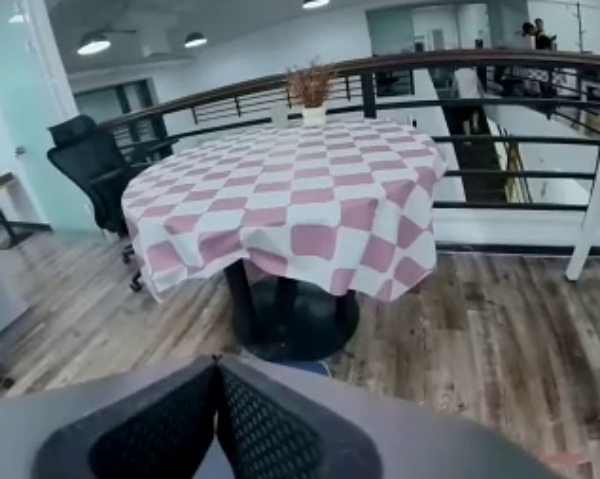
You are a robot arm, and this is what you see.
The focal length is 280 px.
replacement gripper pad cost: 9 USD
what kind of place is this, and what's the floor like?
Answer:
It looks like an upper-level office area with a wood-look plank floor.
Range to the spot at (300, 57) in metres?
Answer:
around 5.01 meters
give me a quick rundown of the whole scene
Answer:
A round table with a pink and white checkered cloth stands by a dark railing, with a small pot of dried reddish-brown stems on it. A black office chair is to the left, and a few people are visible in the background past the railing. The gripper's dark, textured fingers are at the bottom of the frame.
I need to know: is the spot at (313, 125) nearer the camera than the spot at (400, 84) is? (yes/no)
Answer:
yes
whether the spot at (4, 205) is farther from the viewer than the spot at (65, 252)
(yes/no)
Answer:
yes
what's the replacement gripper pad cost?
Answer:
9 USD
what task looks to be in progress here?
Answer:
No clear task is visible; the gripper is empty and facing a table.
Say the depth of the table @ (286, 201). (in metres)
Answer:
around 0.57 meters
